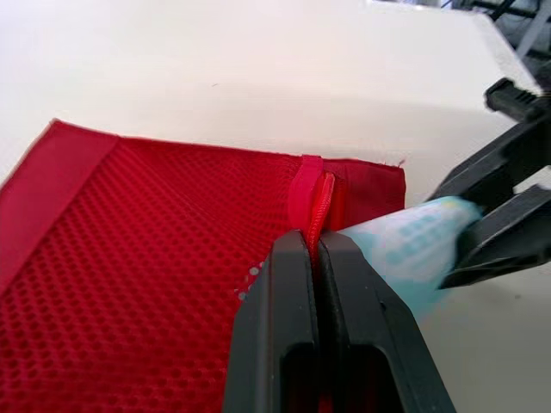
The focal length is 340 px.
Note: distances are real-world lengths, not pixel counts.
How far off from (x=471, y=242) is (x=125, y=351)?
0.116 m

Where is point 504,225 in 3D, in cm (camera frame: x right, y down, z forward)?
(7.2, 0.6, 10.6)

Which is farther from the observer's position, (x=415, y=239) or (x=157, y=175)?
(x=157, y=175)

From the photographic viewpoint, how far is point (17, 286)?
12.5 cm

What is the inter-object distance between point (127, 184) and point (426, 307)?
5.28 inches

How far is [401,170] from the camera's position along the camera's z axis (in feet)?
0.671

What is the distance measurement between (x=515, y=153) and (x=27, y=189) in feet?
0.698

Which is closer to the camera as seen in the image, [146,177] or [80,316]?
[80,316]

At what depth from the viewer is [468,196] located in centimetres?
12.5

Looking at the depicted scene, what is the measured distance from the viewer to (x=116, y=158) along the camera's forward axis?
16.7cm

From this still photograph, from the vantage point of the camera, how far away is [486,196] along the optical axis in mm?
127

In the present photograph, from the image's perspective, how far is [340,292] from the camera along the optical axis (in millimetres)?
65

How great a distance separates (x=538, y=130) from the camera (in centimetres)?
12.6

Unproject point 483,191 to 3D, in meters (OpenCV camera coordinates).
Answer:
(0.077, -0.006, 0.126)

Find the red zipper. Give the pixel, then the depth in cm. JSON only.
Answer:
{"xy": [319, 200], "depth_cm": 10.7}

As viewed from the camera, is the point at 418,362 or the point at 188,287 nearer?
the point at 418,362

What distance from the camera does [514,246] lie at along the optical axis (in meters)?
0.104

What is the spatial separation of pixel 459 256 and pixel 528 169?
5.3 cm
